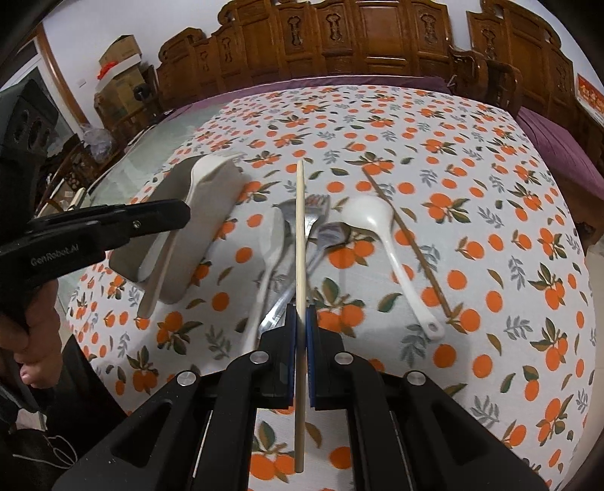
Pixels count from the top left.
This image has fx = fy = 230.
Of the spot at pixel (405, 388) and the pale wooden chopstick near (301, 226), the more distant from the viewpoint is the pale wooden chopstick near (301, 226).
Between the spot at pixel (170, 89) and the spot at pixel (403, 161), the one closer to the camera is the spot at pixel (403, 161).
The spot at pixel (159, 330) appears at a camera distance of 22.2 cm.
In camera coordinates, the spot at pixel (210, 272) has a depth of 24.9 cm.
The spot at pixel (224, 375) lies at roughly 6.7 cm from the camera.
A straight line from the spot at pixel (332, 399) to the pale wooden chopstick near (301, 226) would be 9.6 cm long.
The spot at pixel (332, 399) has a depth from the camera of 6.6 cm.
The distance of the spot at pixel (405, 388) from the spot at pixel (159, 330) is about 25.7 cm.
